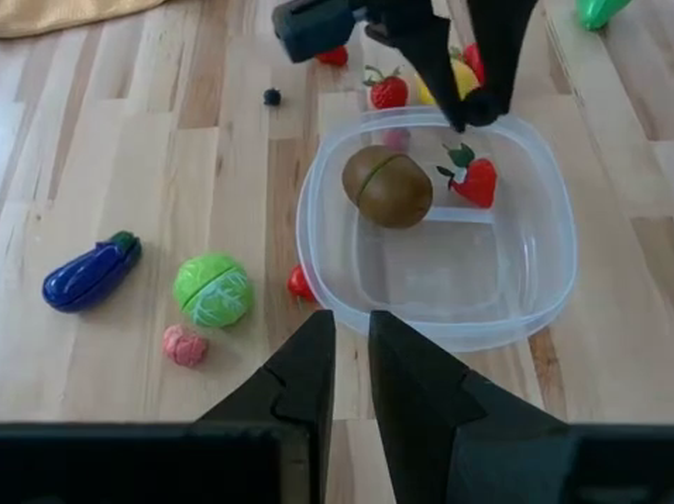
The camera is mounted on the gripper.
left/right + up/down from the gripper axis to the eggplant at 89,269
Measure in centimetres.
In the gripper frame, pointing the fingers straight at the eggplant at 89,269 calls for a shift of 17 cm to the left and 6 cm down.
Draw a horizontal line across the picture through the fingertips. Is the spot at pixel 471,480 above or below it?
In the picture, the spot at pixel 471,480 is below the fingertips.
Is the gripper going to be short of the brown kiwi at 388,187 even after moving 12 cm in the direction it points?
Yes.
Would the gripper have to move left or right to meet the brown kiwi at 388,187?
Right!
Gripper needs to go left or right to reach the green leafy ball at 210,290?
I'd say left.
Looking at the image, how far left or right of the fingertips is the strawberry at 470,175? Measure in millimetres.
Roughly 100 mm to the right.
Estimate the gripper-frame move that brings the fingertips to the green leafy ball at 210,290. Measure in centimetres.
Go 8 cm to the left, 7 cm down and 17 cm forward.
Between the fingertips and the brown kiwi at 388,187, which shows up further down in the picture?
In the picture, the fingertips appear further down.
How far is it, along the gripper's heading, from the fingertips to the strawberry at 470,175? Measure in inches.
9 in forward.
